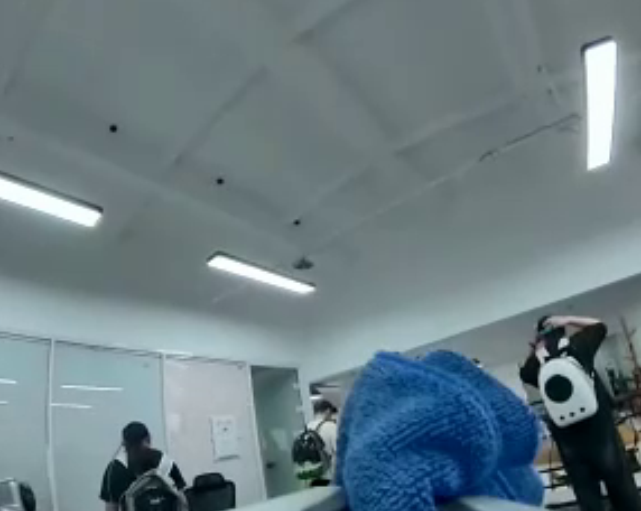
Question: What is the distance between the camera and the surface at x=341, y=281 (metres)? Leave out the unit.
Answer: 4.656

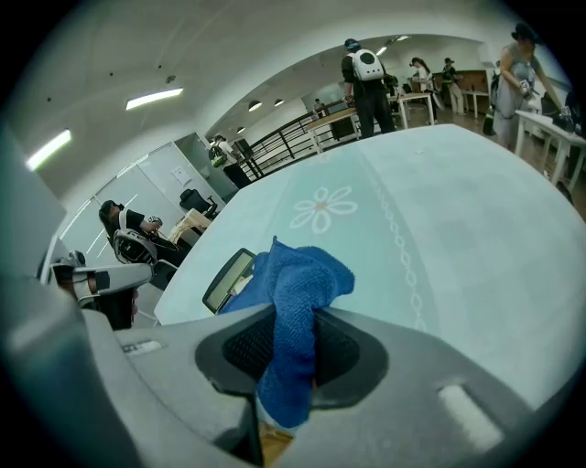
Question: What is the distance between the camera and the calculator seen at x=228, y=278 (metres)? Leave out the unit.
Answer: 0.212

